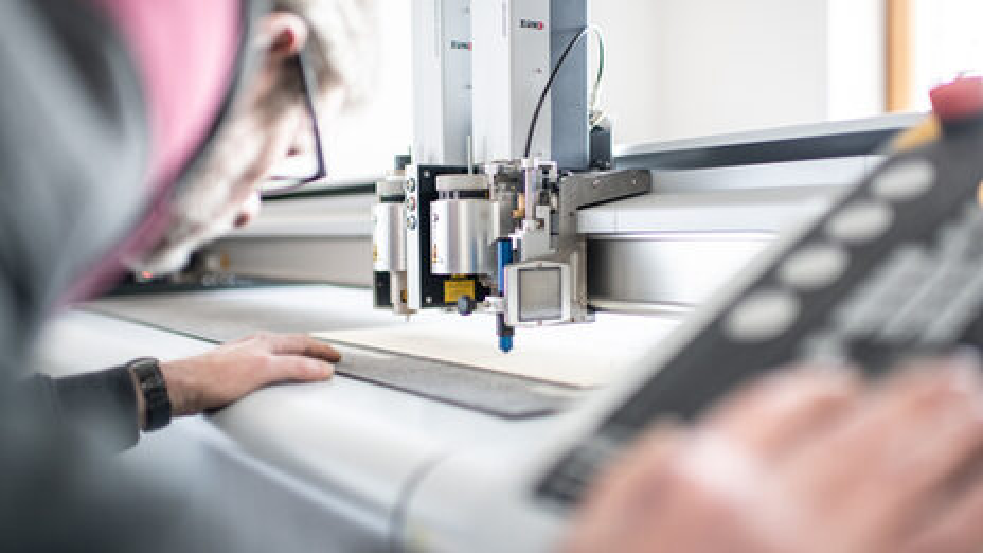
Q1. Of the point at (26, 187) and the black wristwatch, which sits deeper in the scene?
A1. the black wristwatch

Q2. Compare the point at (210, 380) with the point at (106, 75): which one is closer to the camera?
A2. the point at (106, 75)

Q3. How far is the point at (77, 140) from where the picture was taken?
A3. 0.746 m

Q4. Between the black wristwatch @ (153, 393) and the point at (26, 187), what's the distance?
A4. 0.499 m

